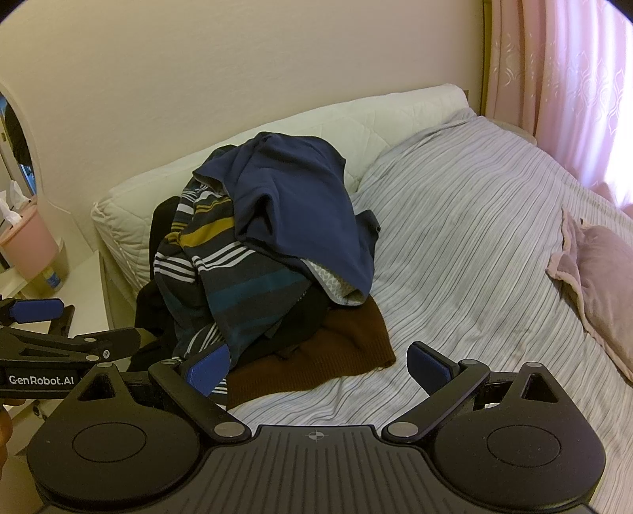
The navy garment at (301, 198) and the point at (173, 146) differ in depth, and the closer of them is the navy garment at (301, 198).
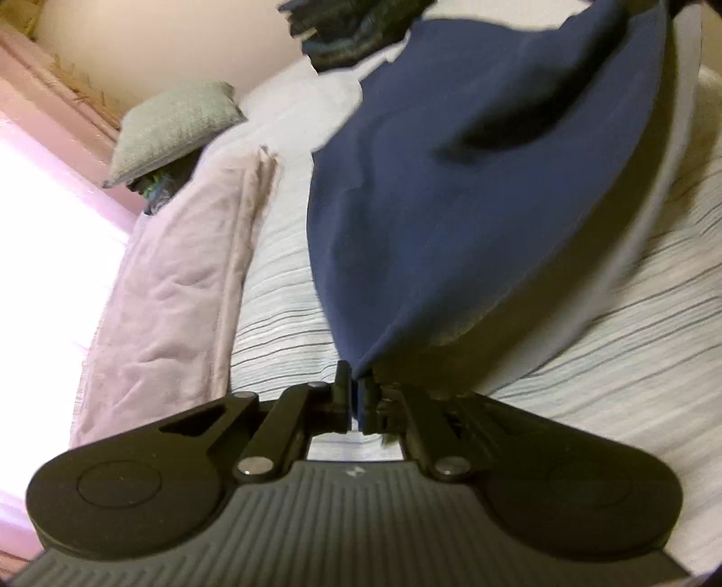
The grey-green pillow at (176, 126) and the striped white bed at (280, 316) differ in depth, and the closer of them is the striped white bed.
